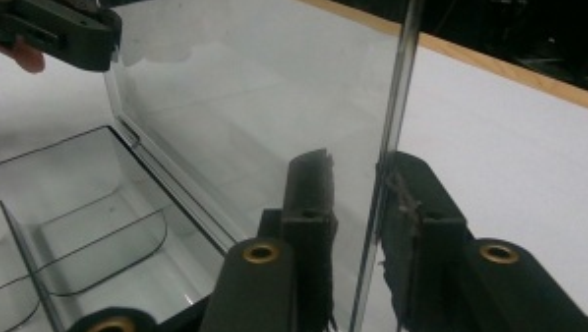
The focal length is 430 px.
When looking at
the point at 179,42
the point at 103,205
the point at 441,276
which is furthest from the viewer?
the point at 103,205

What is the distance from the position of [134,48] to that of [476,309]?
0.648ft

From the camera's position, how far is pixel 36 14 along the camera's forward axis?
0.196m

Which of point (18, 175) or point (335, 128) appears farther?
point (18, 175)

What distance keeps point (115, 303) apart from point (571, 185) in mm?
264

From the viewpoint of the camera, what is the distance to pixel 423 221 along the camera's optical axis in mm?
72

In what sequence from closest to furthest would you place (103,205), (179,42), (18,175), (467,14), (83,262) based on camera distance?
(179,42) < (83,262) < (18,175) < (103,205) < (467,14)

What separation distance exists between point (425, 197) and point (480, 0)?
1626 mm

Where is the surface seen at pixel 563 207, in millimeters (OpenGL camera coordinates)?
(156, -24, -240)

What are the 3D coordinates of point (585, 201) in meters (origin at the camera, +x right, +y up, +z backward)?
(0.172, -0.021, -0.243)

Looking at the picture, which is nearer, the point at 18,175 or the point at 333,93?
the point at 333,93

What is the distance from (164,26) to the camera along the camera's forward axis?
0.175 m

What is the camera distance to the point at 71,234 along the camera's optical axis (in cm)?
23.2

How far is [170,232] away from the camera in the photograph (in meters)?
0.214

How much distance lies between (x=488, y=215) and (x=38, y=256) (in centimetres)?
24.0

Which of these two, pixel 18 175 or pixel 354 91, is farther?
pixel 18 175

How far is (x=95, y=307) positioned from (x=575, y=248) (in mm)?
238

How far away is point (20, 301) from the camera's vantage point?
0.184m

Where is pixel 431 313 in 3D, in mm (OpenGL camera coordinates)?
(25, -27, -77)

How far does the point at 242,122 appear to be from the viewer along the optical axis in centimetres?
13.5

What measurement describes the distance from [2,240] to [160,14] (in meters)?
0.151

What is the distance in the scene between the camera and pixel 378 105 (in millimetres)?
75

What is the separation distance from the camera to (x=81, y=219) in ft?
0.789
